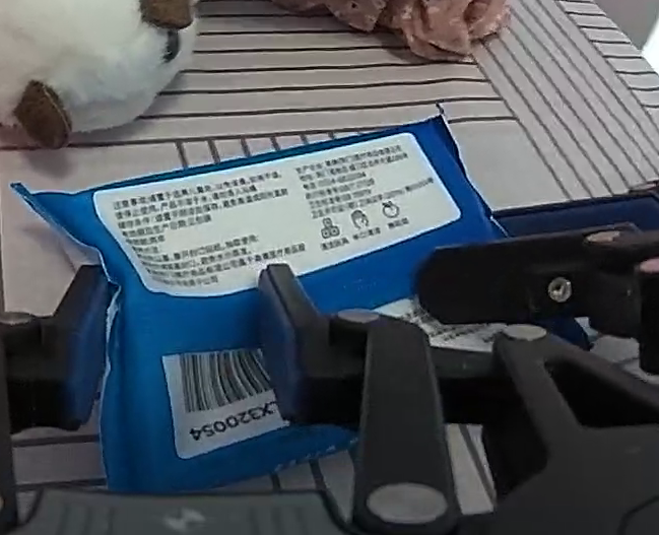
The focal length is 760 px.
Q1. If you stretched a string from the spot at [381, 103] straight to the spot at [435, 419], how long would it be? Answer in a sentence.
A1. Measured point to point, the spot at [381, 103] and the spot at [435, 419] are 19.1 centimeters apart.

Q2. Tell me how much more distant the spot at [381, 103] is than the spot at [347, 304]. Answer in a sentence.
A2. From the camera, the spot at [381, 103] is more distant than the spot at [347, 304] by 8.1 centimeters.

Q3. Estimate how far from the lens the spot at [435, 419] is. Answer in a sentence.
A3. In camera coordinates, the spot at [435, 419] has a depth of 8.5 centimeters.

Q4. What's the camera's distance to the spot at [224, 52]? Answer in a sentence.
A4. Relative to the camera, the spot at [224, 52] sits at a depth of 25.8 centimeters.

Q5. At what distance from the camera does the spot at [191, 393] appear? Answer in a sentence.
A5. The scene depth at the spot at [191, 393] is 15.4 centimeters.

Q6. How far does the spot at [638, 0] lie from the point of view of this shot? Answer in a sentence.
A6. The camera sees the spot at [638, 0] at a depth of 77.4 centimeters.

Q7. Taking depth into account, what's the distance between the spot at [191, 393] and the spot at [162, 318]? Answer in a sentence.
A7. The vector from the spot at [191, 393] to the spot at [162, 318] has a length of 1.8 centimeters.

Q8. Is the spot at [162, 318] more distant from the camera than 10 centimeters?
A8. yep

